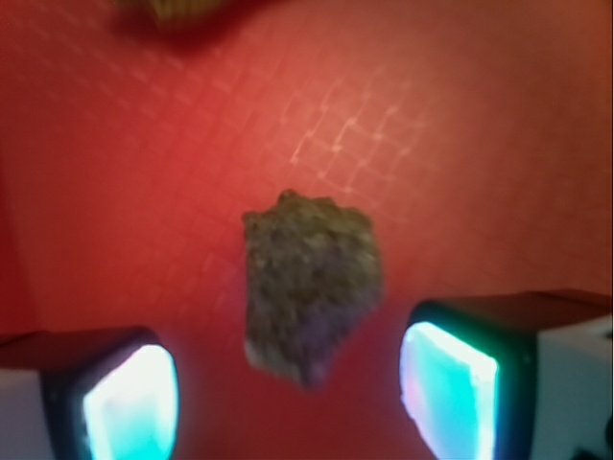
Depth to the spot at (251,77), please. 3.7 in
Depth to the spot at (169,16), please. 3.5 in
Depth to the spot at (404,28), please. 3.6 in
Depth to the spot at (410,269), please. 3.8 in
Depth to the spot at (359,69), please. 3.7 in
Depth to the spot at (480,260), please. 3.7 in
